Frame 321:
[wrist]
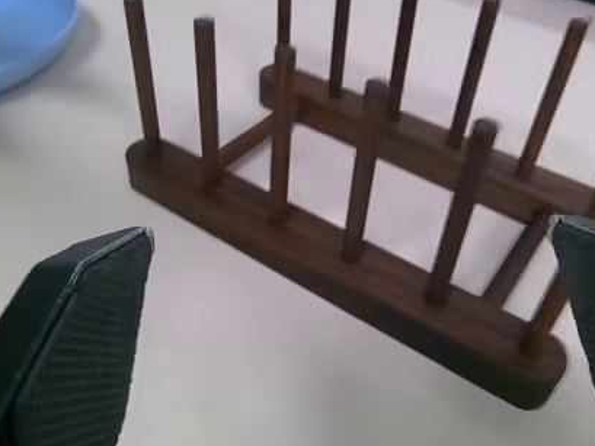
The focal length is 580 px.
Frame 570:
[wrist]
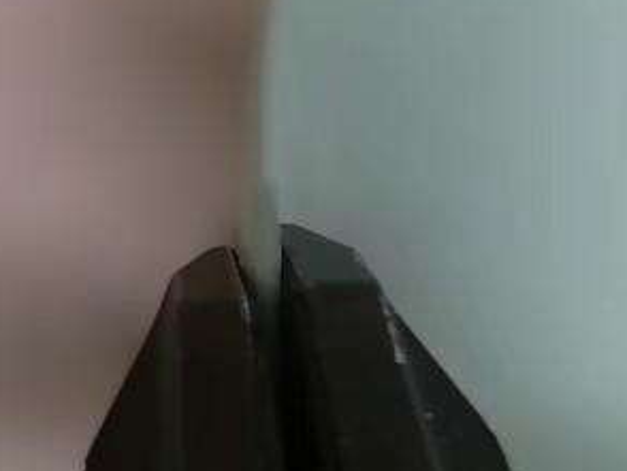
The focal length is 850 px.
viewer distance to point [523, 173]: 11.8 cm
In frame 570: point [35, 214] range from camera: 12.2 cm
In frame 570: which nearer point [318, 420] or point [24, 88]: point [318, 420]
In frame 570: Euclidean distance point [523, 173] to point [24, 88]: 7.5 cm
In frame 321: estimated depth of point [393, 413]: 20.5 cm
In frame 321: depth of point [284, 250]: 24.6 cm
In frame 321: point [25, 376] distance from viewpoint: 6.1 cm
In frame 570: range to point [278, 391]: 8.0 cm
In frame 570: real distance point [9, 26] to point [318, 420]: 9.2 cm
